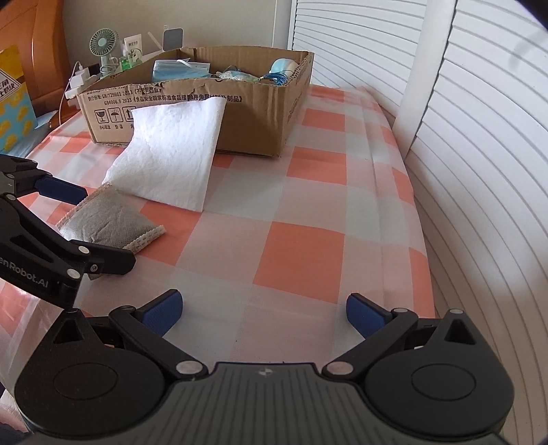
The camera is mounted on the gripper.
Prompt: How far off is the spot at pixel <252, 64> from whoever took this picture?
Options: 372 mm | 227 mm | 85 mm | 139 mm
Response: 372 mm

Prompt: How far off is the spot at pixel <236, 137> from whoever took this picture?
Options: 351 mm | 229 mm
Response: 229 mm

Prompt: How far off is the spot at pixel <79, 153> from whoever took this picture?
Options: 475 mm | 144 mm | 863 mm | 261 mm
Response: 261 mm

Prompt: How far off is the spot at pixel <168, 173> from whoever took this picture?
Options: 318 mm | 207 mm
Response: 207 mm

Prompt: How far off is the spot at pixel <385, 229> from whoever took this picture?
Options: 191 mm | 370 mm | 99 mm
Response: 191 mm

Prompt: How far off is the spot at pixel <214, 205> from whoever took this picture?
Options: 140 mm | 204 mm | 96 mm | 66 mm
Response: 204 mm

